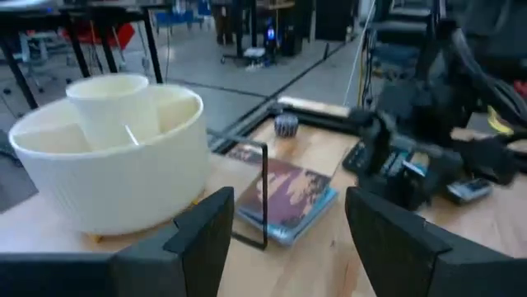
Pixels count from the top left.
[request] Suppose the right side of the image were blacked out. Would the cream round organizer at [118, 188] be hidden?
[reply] no
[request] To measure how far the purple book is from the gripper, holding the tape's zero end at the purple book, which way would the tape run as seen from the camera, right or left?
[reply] left
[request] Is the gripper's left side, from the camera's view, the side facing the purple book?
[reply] no
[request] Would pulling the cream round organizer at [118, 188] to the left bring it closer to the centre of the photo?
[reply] no
